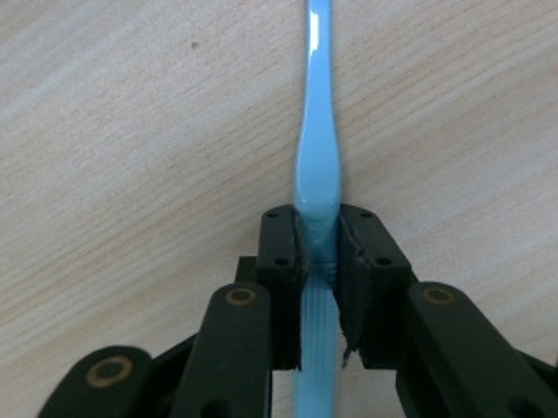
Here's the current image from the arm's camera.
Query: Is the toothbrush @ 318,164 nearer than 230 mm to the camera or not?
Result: Yes.
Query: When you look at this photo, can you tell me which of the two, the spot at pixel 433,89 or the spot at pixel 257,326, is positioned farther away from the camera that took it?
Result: spot at pixel 433,89
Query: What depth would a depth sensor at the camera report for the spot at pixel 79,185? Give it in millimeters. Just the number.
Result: 106
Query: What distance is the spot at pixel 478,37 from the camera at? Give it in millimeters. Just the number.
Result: 95
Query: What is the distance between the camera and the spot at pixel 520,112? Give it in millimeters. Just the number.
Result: 100
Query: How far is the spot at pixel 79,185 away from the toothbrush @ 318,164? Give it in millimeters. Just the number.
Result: 66
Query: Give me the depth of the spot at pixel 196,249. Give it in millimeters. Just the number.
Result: 110
